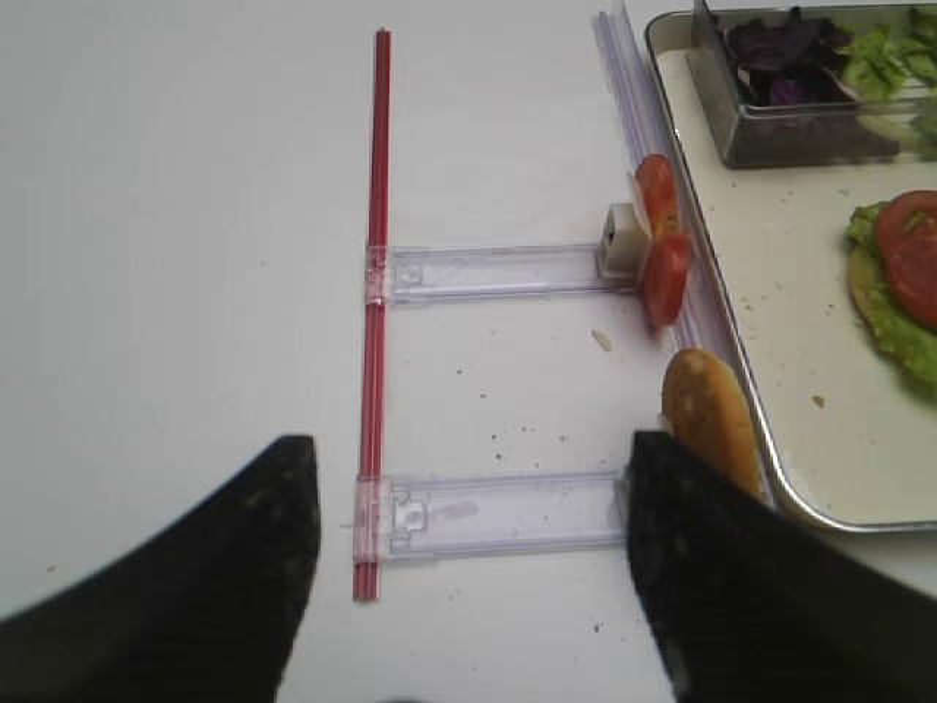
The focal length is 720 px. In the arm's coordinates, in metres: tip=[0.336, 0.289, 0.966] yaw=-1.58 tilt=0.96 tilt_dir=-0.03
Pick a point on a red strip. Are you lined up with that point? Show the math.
Red strip: pixel (375, 315)
Spot straight below the gripper: (455, 667)
Error right in the image ~ -0.045 m
Error up in the image ~ 0.175 m
Image right, in the arm's axes = (cos(yaw), sin(yaw)) = (cos(-1.58), sin(-1.58)) = (-0.009, -1.000)
Image up, in the arm's axes = (-sin(yaw), cos(yaw)) = (1.000, -0.009)
Move = error right * image right + error up * image up = -0.045 * (-0.009, -1.000) + 0.175 * (1.000, -0.009) = (0.175, 0.043) m
Goal = tip + move = (0.336, 0.289) + (0.175, 0.043) = (0.511, 0.332) m
Length of the move = sqrt(0.175**2 + 0.043**2) = 0.180 m
Lined up (within 0.02 m)? 0.180 >= 0.02, so no
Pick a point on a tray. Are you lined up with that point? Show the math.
Tray: pixel (846, 435)
Spot straight below the gripper: (455, 667)
Error right in the image ~ 0.190 m
Error up in the image ~ 0.100 m
Image right, in the arm's axes = (cos(yaw), sin(yaw)) = (cos(-1.58), sin(-1.58)) = (-0.009, -1.000)
Image up, in the arm's axes = (-sin(yaw), cos(yaw)) = (1.000, -0.009)
Move = error right * image right + error up * image up = 0.190 * (-0.009, -1.000) + 0.100 * (1.000, -0.009) = (0.098, -0.191) m
Goal = tip + move = (0.336, 0.289) + (0.098, -0.191) = (0.434, 0.098) m
Length of the move = sqrt(0.098**2 + (-0.191)**2) = 0.215 m
Lined up (within 0.02 m)? 0.215 >= 0.02, so no
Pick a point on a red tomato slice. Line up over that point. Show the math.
Red tomato slice: pixel (668, 262)
Spot straight below the gripper: (455, 667)
Error right in the image ~ 0.101 m
Error up in the image ~ 0.169 m
Image right, in the arm's axes = (cos(yaw), sin(yaw)) = (cos(-1.58), sin(-1.58)) = (-0.009, -1.000)
Image up, in the arm's axes = (-sin(yaw), cos(yaw)) = (1.000, -0.009)
Move = error right * image right + error up * image up = 0.101 * (-0.009, -1.000) + 0.169 * (1.000, -0.009) = (0.168, -0.103) m
Goal = tip + move = (0.336, 0.289) + (0.168, -0.103) = (0.504, 0.186) m
Length of the move = sqrt(0.168**2 + (-0.103)**2) = 0.197 m
Already lined up (within 0.02 m)? 0.197 >= 0.02, so no
